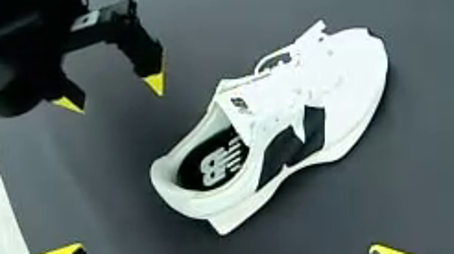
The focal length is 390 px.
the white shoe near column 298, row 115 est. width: 11.0 cm
